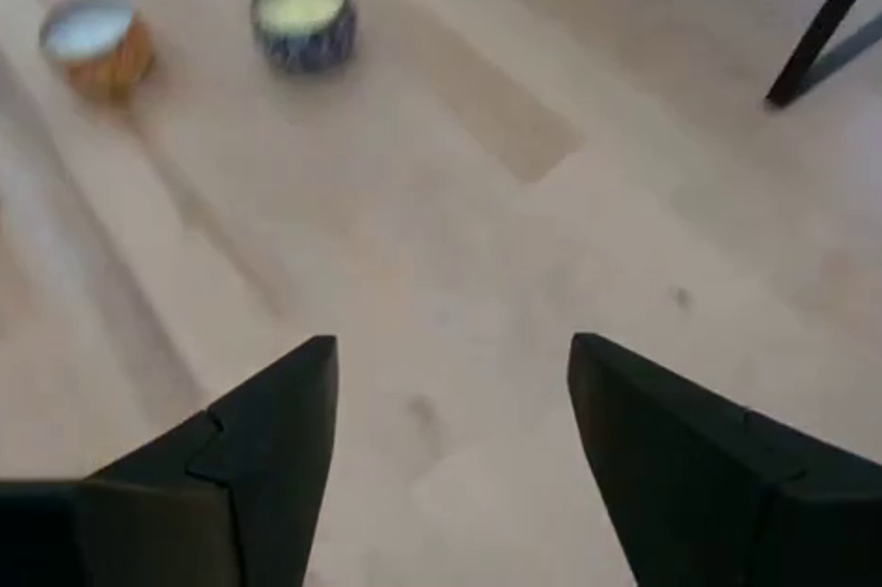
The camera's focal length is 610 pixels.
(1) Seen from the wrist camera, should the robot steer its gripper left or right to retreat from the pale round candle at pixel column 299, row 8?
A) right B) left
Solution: A) right
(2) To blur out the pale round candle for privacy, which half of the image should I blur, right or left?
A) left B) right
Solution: A) left
